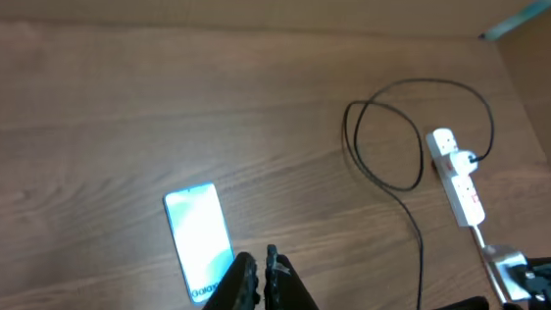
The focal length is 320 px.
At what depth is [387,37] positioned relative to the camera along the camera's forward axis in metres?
0.763

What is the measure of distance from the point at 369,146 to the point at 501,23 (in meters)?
0.589

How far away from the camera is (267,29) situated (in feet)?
2.061

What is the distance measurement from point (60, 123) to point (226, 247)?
294 millimetres

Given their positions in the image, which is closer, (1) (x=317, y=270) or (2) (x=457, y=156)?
(1) (x=317, y=270)

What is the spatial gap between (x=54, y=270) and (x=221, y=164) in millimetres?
259

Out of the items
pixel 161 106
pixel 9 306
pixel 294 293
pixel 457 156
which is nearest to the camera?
pixel 294 293

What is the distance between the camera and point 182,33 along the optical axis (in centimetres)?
55.2

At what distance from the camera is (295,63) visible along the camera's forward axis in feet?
2.070

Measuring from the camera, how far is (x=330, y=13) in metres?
0.635

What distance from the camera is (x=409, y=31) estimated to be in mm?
785

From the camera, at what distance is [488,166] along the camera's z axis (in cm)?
76.4

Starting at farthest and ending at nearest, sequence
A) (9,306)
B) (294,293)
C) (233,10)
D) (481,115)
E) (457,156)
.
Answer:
(481,115) → (457,156) → (233,10) → (9,306) → (294,293)

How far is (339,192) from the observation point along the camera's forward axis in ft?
1.898

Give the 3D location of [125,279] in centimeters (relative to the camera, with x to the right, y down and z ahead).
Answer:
(-19.8, 16.3, 41.0)

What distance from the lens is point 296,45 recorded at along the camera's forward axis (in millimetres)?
646

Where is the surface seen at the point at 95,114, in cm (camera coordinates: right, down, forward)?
(-26.4, -6.0, 45.6)

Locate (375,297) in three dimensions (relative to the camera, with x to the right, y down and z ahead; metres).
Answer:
(0.169, 0.243, 0.544)

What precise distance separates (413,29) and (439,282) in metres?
0.570

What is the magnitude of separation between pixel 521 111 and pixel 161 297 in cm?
100.3

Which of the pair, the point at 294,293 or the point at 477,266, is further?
the point at 477,266

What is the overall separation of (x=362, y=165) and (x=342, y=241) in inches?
6.03

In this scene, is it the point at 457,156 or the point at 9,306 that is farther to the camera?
the point at 457,156
